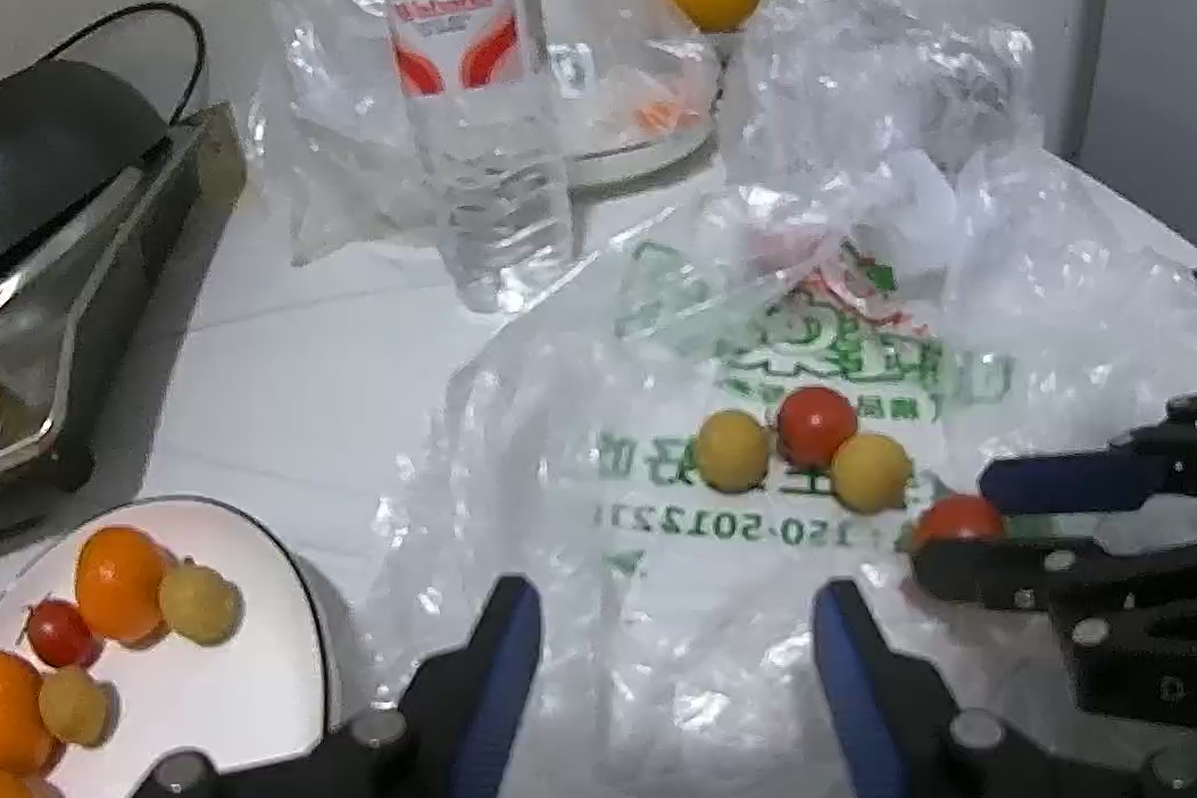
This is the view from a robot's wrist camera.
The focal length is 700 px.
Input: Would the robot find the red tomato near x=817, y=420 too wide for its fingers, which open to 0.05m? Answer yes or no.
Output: No.
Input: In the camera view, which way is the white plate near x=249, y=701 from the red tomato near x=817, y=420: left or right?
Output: Left.
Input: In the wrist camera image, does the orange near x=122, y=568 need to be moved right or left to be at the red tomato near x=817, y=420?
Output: Right.
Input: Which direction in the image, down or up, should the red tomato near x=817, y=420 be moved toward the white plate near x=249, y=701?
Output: Down.
